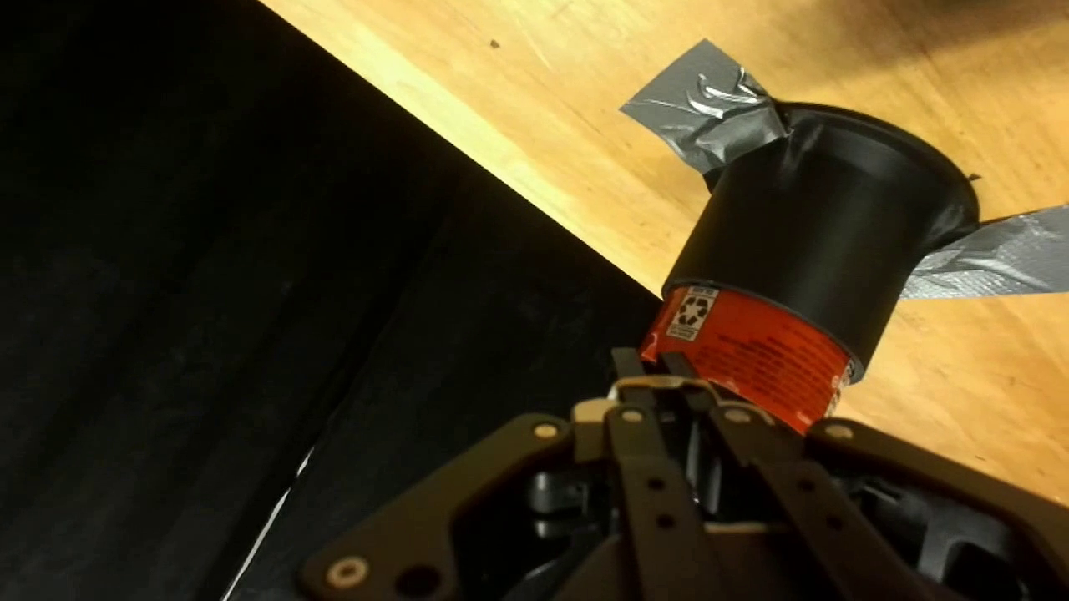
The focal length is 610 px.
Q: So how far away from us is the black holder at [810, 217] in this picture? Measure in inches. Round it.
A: Approx. 8 inches
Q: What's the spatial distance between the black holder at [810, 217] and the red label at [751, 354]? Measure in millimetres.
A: Approx. 52 millimetres
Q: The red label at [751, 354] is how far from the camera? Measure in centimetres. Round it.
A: Approx. 19 centimetres
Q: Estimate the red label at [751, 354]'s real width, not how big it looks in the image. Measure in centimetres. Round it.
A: Approx. 3 centimetres
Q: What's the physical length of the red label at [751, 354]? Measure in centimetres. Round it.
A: Approx. 6 centimetres
